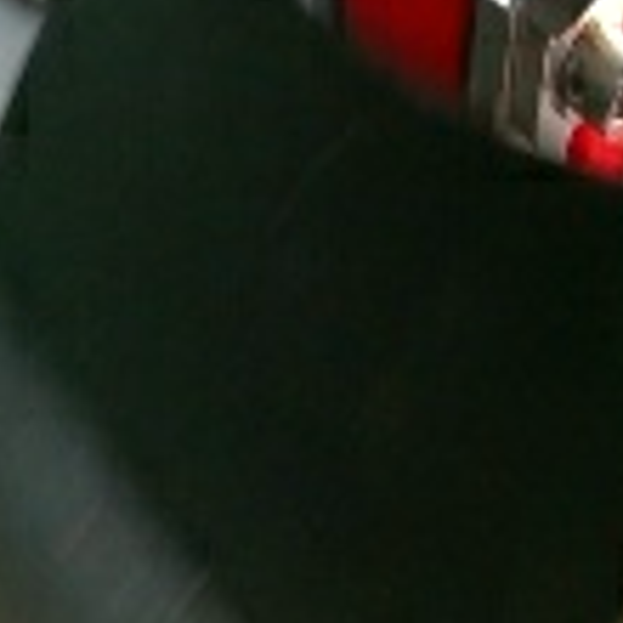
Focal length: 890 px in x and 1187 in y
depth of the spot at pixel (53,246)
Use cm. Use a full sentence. From the viewpoint of this photo, the spot at pixel (53,246) is 14.5 cm away.
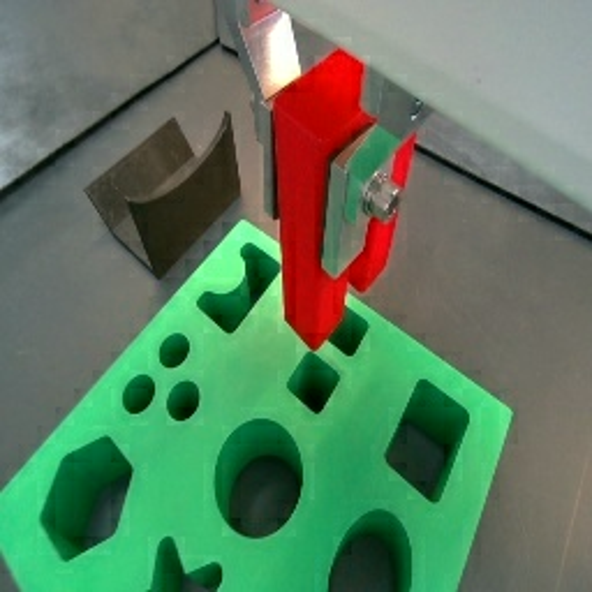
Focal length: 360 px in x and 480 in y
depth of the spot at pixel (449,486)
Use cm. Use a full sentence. From the viewpoint of this photo, the spot at pixel (449,486) is 20.5 cm away.
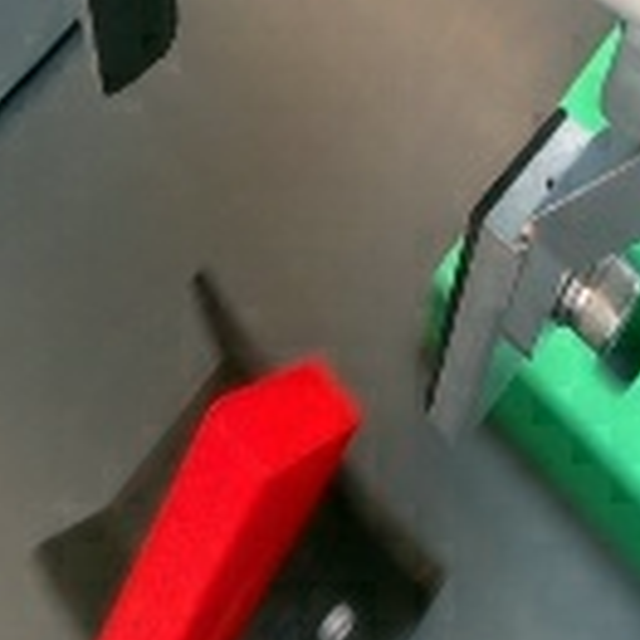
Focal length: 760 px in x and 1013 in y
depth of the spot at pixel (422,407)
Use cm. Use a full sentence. From the viewpoint of this photo, the spot at pixel (422,407) is 34.0 cm away.
